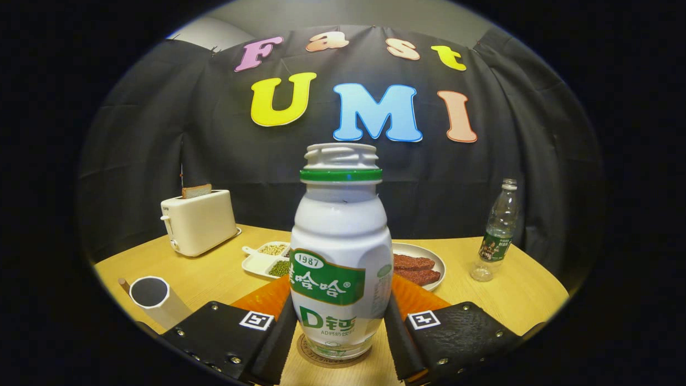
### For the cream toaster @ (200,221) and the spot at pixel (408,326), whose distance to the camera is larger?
the cream toaster @ (200,221)

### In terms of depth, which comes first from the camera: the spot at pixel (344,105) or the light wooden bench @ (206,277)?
the light wooden bench @ (206,277)

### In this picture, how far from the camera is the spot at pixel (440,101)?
61 cm

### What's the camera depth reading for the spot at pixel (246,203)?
75 cm

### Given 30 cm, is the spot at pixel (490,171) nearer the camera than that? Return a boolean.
false

